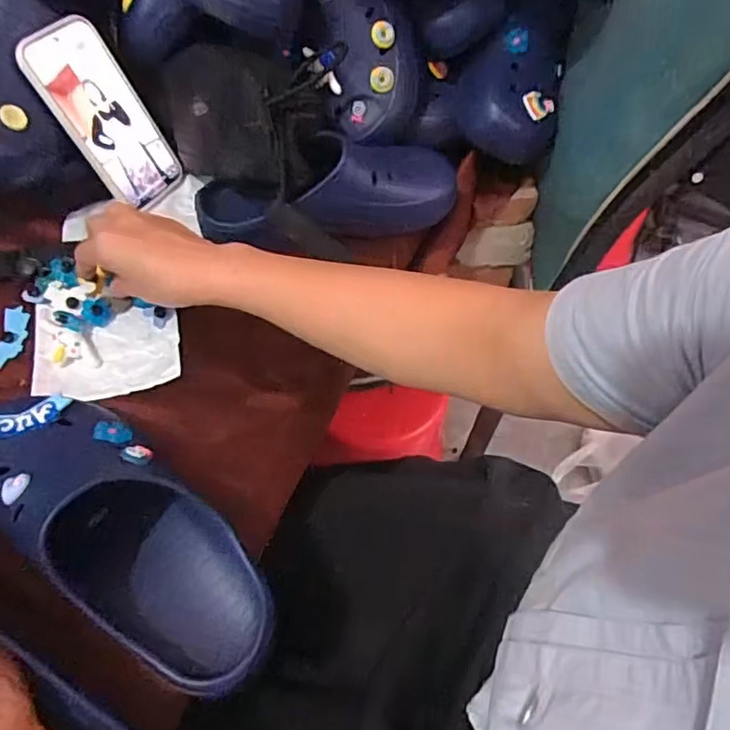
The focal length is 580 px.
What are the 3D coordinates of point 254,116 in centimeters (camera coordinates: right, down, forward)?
(-10.1, -22.6, 53.6)

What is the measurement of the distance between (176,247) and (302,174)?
0.506 ft

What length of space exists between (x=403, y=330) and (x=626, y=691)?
0.868ft

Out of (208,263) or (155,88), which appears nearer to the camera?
(208,263)

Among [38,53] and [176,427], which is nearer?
[176,427]

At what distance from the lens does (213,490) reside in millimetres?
444

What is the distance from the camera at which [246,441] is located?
18.29 inches

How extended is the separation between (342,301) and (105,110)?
322 millimetres

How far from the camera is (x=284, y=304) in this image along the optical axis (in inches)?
17.68

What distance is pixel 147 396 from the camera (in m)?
0.478

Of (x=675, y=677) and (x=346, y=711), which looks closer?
(x=675, y=677)

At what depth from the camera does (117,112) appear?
568 mm

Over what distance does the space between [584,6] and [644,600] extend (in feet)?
1.857

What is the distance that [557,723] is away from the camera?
0.788ft

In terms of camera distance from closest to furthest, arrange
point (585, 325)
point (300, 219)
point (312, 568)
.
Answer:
1. point (585, 325)
2. point (312, 568)
3. point (300, 219)

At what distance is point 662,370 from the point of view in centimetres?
27.7

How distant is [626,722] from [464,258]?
1.917ft

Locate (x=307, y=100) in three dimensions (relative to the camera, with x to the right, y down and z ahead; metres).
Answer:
(-0.054, -0.250, 0.556)

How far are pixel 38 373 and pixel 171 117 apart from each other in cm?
30.1

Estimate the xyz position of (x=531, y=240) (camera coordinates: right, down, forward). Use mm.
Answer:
(208, -156, 734)

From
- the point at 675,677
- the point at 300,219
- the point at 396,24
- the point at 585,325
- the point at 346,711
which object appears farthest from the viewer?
the point at 396,24

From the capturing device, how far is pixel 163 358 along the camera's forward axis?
49.9cm

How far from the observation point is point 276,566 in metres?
0.476
